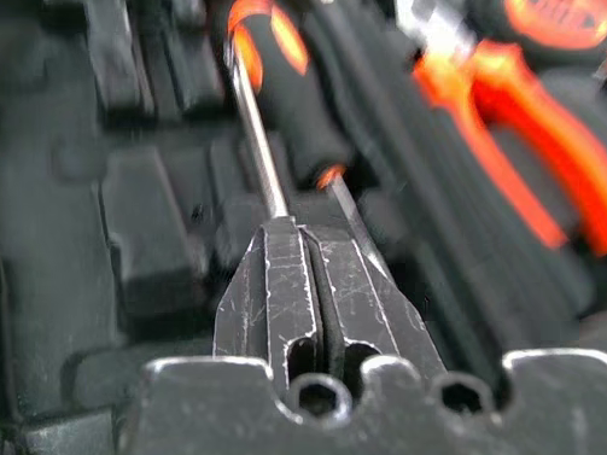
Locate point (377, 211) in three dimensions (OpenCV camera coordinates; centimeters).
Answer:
(2.1, -0.5, 14.1)

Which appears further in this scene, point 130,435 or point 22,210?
point 22,210

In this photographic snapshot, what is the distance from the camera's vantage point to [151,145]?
0.513 feet

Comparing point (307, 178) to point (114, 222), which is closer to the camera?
point (114, 222)

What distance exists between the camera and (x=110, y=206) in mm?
124

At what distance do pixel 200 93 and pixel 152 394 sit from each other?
0.13 m

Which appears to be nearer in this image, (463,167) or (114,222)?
(114,222)

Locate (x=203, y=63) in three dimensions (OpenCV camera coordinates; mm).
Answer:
(-36, -59, 168)

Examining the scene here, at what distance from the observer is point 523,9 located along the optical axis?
202 millimetres

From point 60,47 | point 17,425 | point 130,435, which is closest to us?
point 130,435

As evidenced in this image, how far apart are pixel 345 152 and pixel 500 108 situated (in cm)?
6.4

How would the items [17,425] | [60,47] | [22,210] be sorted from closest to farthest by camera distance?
[17,425]
[22,210]
[60,47]

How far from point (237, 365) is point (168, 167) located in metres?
0.10

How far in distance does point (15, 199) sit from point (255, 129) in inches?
2.99

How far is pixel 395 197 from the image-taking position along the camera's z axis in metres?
0.14

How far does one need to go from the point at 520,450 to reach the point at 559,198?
0.14 metres

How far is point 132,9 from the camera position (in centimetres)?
17.2

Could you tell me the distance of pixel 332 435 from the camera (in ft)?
0.15

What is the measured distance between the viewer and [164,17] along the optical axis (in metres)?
0.18

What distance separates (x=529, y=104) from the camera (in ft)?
0.56

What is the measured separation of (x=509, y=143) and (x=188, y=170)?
0.11 meters

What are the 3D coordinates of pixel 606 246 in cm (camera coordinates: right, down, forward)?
(9.3, 0.6, 15.3)

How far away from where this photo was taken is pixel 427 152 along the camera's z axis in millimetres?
151
